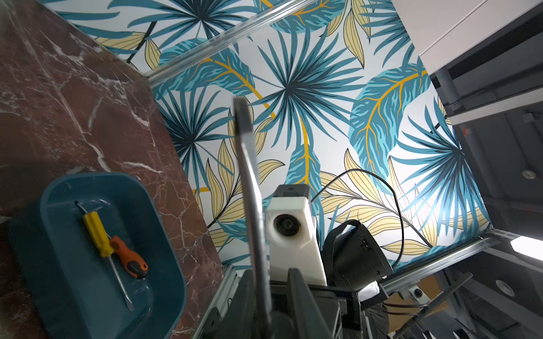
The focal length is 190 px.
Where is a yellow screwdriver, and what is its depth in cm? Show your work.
Location: (93, 223)
Endpoints: (88, 212), (133, 310)
Size in the image = √((133 − 88)² + (310 − 212)²) = 108 px
Physical size ≈ 16.2 cm
Depth = focal length × physical size / size in the image = 190 × 16.2 / 108 = 28.5 cm
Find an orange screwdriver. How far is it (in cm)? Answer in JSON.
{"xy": [134, 265], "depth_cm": 32.0}
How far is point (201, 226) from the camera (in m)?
0.625
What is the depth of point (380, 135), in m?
0.693
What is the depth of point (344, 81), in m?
0.705
